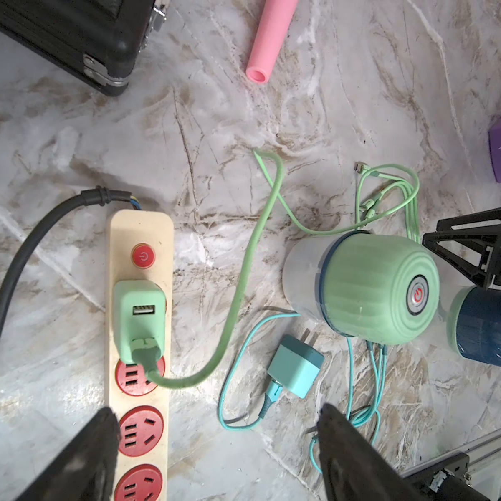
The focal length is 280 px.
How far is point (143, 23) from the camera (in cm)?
16.4
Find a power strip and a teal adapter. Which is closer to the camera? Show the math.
Power strip: pixel (140, 230), depth ~ 20.4 cm
Teal adapter: pixel (296, 364), depth ~ 27.4 cm
Compare the depths: 20.4 < 27.4
Closer to the camera: power strip
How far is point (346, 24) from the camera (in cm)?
31.2
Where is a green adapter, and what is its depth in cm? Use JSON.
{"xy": [140, 301], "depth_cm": 16.1}
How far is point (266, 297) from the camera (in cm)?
29.5
